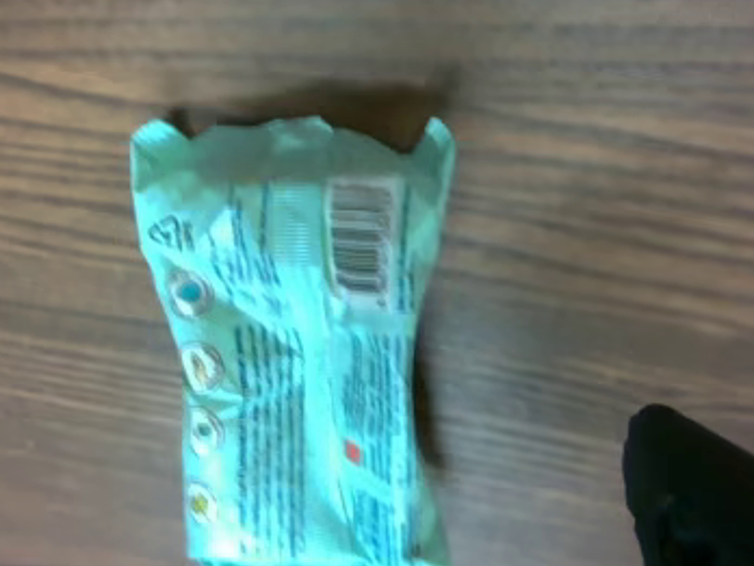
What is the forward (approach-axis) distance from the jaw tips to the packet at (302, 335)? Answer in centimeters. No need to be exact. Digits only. 6
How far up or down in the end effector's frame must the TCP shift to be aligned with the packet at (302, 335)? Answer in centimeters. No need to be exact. down 3
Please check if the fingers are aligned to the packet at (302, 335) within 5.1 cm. yes
